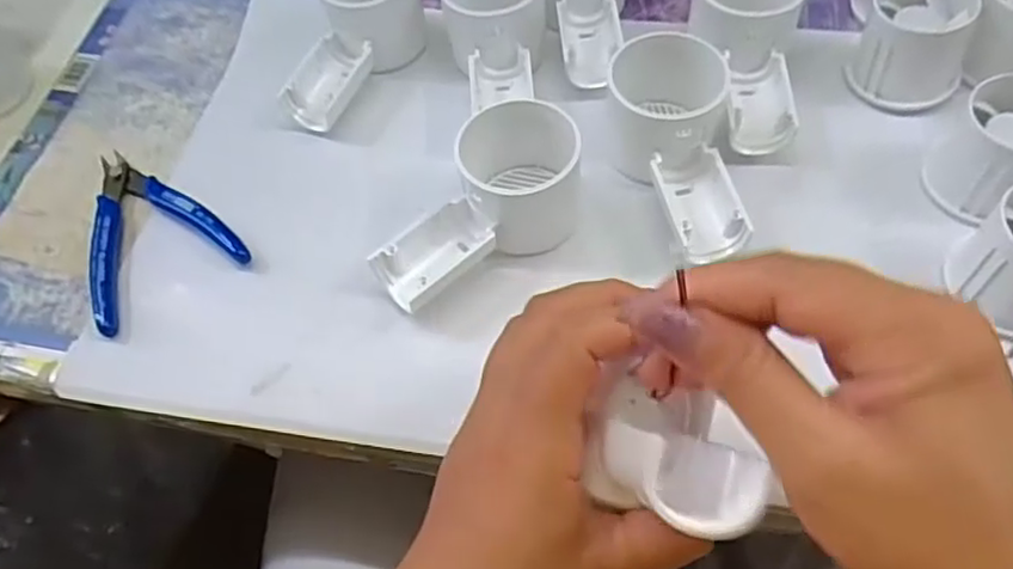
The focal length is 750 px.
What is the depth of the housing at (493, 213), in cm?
37.0
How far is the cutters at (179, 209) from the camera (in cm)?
41.0
